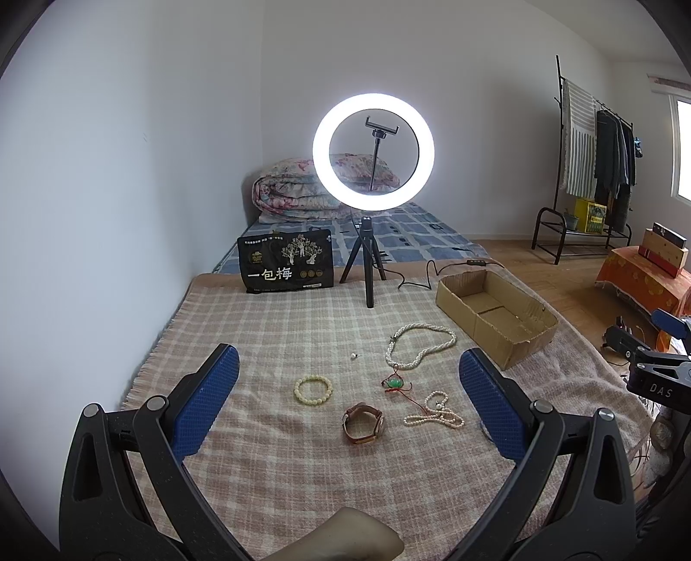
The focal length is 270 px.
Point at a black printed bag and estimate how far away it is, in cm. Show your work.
Location: (285, 266)
Edge pixels: (239, 264), (332, 258)
Apparent size = √((332 − 239)² + (264 − 258)²) = 93 px
Real size ≈ 23.4 cm
Distance = focal length × real size ÷ apparent size = 270 × 23.4 ÷ 93 = 67.9 cm
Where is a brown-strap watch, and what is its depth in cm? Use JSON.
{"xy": [362, 423], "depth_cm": 32.7}
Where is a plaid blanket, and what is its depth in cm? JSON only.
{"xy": [268, 327], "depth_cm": 52.4}
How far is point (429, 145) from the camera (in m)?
0.500
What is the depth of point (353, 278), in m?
0.719
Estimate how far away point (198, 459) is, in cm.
24.8
